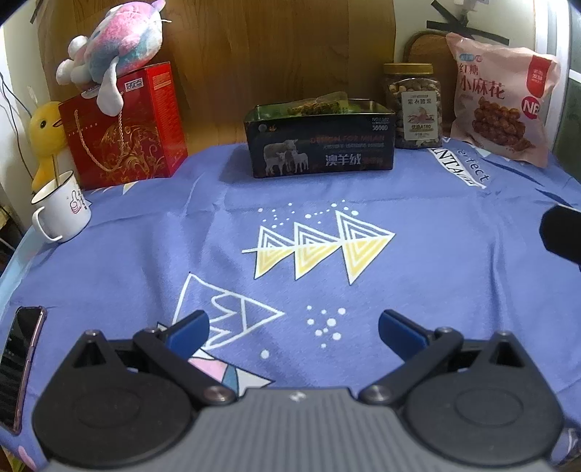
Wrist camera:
(1) From the camera, how far is the dark tin box @ 320,143?
Solution: ~33.7 cm
(2) dist the red gift box @ 123,127 to the sealed pink snack bag @ 504,97?
Solution: ~65.2 cm
(3) How far is the bench @ 453,225 from where the picture was taken?
Solution: ~25.7 cm
(4) Identify the one closer to the camera: the surface at 482,291 or the sealed pink snack bag @ 504,97.
Solution: The surface at 482,291
